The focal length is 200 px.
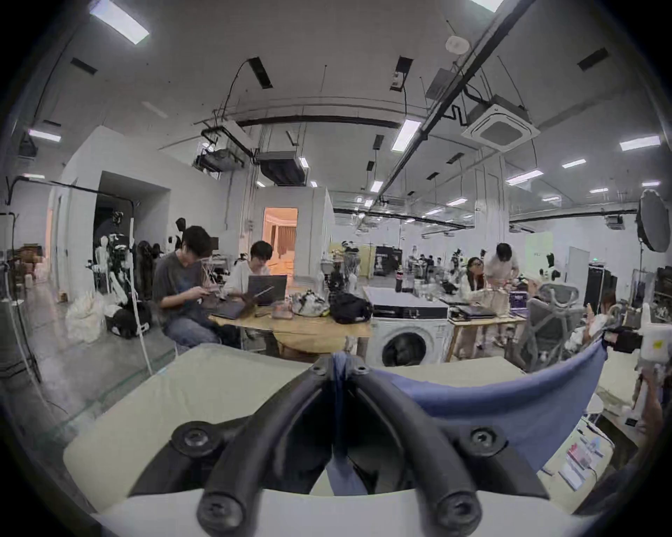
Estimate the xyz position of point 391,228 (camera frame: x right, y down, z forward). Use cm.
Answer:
(241.8, -180.9, 842.8)

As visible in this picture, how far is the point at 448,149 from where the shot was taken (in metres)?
5.63

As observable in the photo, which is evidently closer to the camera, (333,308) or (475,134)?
(333,308)

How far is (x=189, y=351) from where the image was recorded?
86.0 cm

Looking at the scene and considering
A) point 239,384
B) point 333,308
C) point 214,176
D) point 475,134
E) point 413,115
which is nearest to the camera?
point 239,384

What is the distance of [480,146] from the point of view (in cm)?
473.9

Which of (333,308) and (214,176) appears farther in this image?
(214,176)

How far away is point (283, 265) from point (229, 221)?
2.22m

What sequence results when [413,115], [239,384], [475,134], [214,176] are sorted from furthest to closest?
[214,176], [413,115], [475,134], [239,384]

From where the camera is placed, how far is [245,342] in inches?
52.80

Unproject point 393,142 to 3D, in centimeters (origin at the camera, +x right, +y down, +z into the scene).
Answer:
(116.9, -257.4, 342.6)

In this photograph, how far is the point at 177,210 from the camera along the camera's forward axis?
360.7 centimetres

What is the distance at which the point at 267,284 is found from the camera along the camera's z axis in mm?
1352

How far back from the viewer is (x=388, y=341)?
1.31m

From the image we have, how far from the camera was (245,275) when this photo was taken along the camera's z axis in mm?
1665

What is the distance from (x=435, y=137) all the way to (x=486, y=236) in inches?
144.49

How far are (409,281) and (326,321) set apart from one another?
0.82m

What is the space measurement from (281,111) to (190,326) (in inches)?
173.38

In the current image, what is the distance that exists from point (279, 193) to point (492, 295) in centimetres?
614.1

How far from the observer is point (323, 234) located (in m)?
6.49

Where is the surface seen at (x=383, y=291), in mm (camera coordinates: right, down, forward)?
(413, 196, 1725)

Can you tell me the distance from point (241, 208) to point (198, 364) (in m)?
5.54

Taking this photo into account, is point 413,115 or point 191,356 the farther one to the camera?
point 413,115
